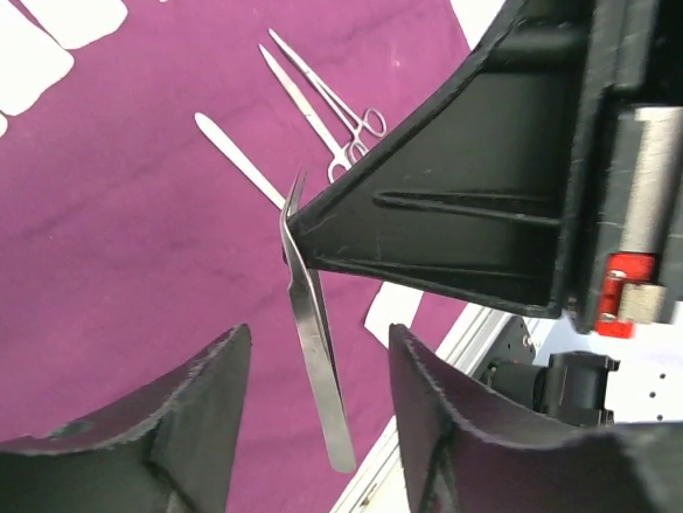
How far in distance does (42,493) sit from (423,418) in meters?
0.062

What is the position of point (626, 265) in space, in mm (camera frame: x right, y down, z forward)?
(60, 2, 95)

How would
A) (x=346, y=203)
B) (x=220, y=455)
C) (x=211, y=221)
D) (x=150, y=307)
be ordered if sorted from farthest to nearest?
1. (x=211, y=221)
2. (x=150, y=307)
3. (x=346, y=203)
4. (x=220, y=455)

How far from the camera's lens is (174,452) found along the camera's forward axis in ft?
0.251

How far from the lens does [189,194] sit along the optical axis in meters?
0.308

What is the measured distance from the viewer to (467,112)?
0.357 feet

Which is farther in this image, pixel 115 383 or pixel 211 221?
pixel 211 221

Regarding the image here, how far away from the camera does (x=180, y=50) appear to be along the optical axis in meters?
0.309

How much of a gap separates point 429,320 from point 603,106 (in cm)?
39.4

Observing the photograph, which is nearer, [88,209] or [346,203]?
[346,203]

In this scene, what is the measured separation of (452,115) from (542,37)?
2.5 cm

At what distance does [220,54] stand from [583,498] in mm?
353

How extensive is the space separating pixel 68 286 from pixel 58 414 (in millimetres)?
71

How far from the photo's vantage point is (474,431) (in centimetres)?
6.5

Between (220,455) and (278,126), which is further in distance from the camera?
(278,126)

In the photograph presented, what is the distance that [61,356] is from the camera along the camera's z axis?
0.833 ft

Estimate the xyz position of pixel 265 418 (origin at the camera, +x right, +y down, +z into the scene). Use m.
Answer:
(-0.056, 0.120, 0.337)

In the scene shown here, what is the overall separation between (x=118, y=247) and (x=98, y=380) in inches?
3.12

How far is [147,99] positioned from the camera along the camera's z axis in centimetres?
29.3

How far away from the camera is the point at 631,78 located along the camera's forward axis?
8.6 centimetres

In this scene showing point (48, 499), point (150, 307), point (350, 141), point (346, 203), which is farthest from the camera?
point (350, 141)

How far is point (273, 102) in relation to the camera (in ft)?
1.176

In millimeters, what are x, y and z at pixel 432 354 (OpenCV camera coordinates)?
(23, 24, 113)
